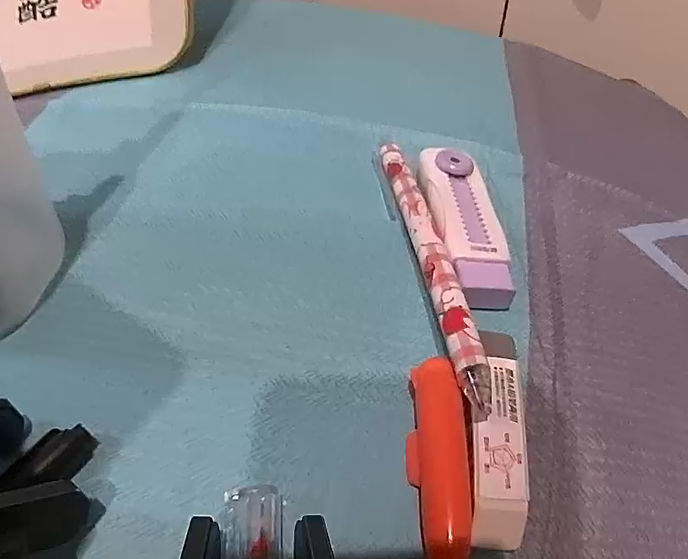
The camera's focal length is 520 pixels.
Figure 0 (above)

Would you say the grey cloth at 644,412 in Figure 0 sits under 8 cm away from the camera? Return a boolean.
False
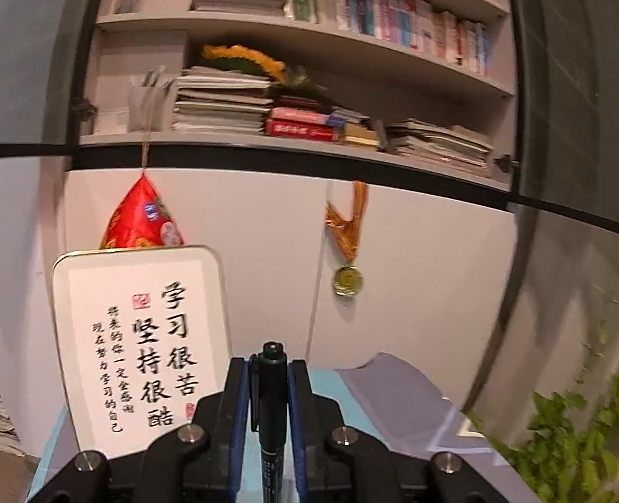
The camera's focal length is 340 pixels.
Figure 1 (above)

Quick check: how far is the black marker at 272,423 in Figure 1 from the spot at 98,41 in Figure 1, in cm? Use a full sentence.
As the crow flies, the black marker at 272,423 in Figure 1 to the spot at 98,41 in Figure 1 is 76.3 cm.
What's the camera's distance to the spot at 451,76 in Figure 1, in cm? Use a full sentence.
By my estimate, the spot at 451,76 in Figure 1 is 70.8 cm from the camera.
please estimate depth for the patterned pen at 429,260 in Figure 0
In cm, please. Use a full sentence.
The range from the camera to the patterned pen at 429,260 in Figure 0 is 16.7 cm.
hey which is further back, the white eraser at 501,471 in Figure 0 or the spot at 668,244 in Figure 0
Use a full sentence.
Between the white eraser at 501,471 in Figure 0 and the spot at 668,244 in Figure 0, the object deeper in the scene is the spot at 668,244 in Figure 0.
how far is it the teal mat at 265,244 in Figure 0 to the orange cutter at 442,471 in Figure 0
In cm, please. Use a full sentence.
Measured in 3D, the distance from the teal mat at 265,244 in Figure 0 to the orange cutter at 442,471 in Figure 0 is 10.2 cm.
